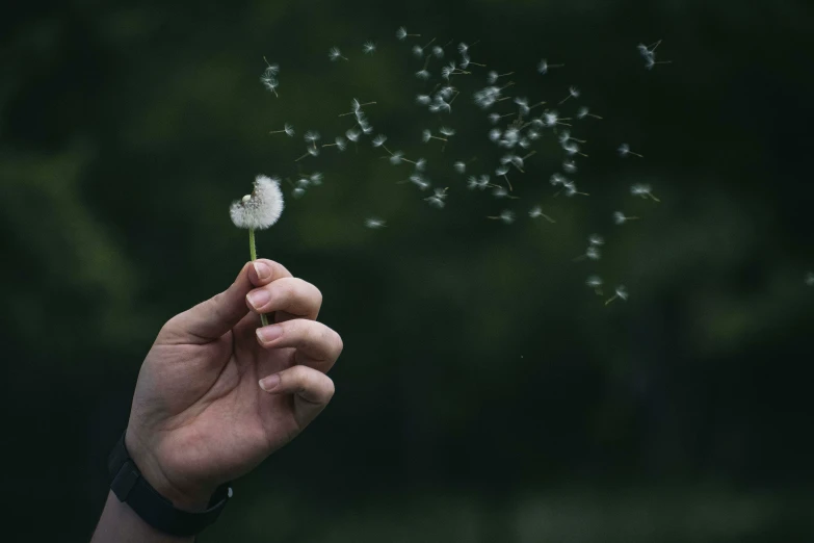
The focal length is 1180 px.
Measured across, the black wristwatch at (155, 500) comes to 19 millimeters.
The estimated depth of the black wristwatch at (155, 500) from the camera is 730 millimeters.
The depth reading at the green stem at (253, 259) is 680 millimeters.
